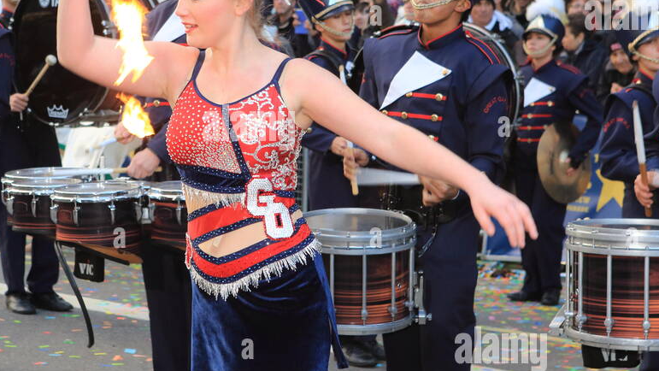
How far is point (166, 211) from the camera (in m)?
6.26
